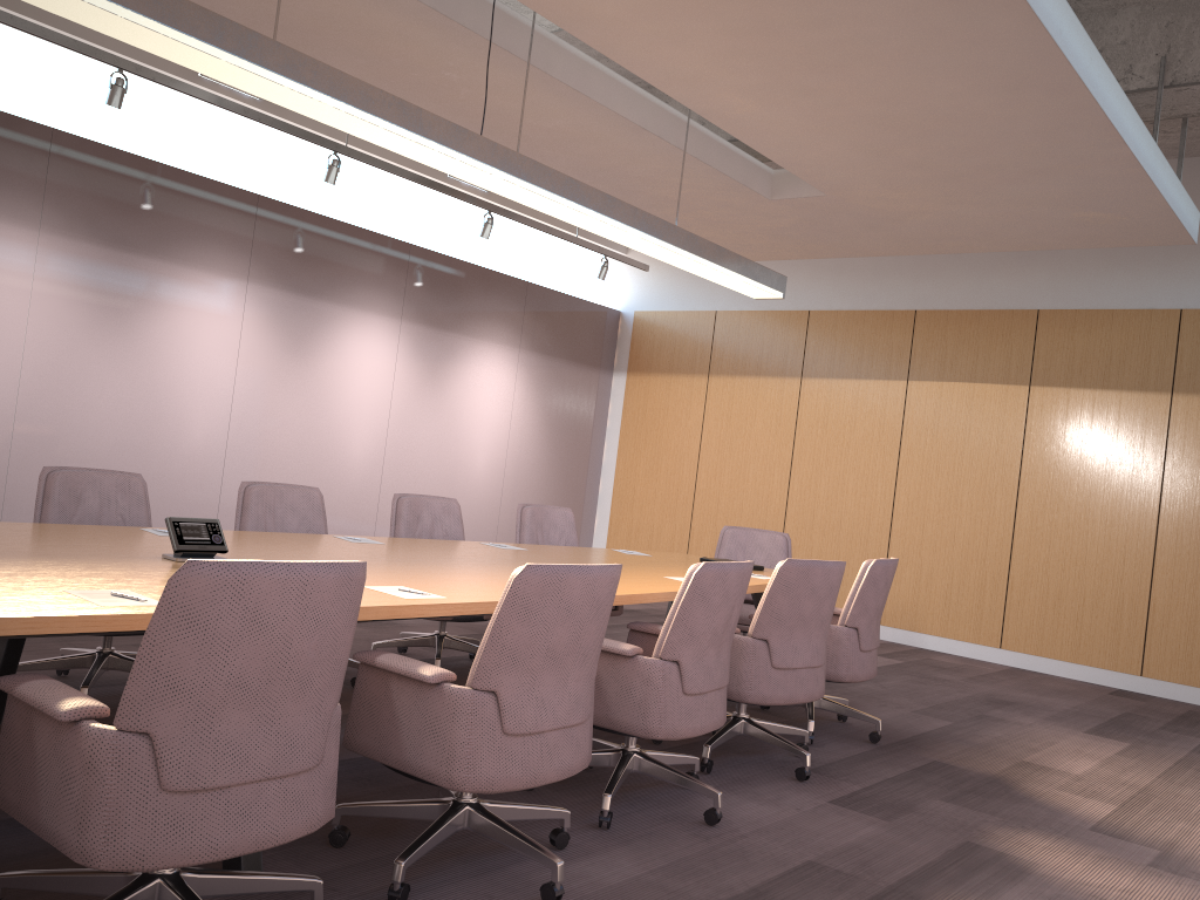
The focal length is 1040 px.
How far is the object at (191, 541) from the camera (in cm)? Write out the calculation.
Edges: (165, 518), (227, 551)
True size ≈ 23.9 cm
Size in the image = sqrt((227 - 165)^2 + (551 - 518)^2) = 70 px
Distance = focal length * true size / size in the image = 1040 * 23.9 / 70 = 355.1 cm
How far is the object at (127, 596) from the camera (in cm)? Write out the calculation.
Edges: (110, 592), (148, 600)
True size ≈ 9.8 cm
Size in the image = sqrt((148 - 110)^2 + (600 - 592)^2) = 39 px
Distance = focal length * true size / size in the image = 1040 * 9.8 / 39 = 261.3 cm
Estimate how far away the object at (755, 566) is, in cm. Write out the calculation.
Edges: (701, 557), (765, 568)
True size ≈ 38.7 cm
Size in the image = sqrt((765 - 701)^2 + (568 - 557)^2) = 65 px
Distance = focal length * true size / size in the image = 1040 * 38.7 / 65 = 619.2 cm
